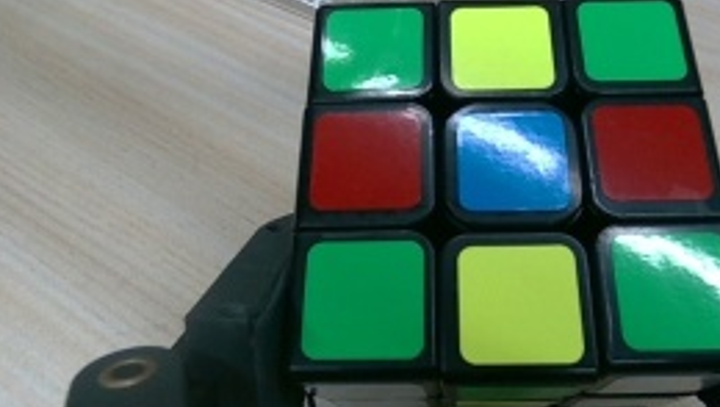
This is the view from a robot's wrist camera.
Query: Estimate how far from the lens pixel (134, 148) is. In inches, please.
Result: 6.2 in
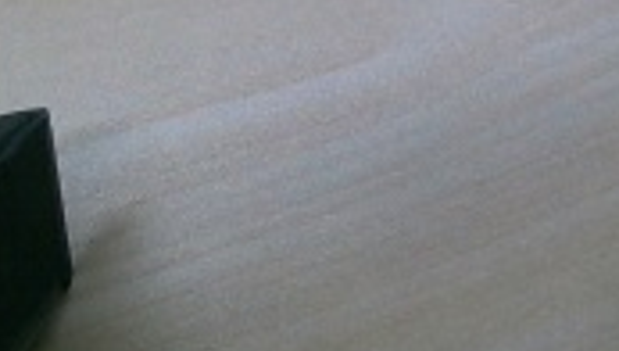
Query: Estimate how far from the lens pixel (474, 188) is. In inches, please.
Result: 4.1 in
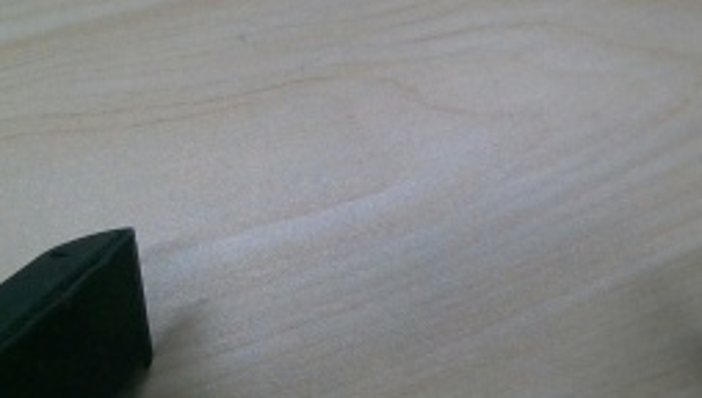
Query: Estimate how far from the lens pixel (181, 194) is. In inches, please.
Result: 4.6 in
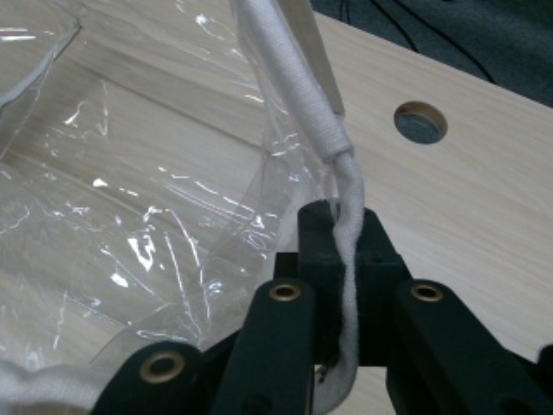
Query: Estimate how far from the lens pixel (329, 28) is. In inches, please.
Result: 15.3 in
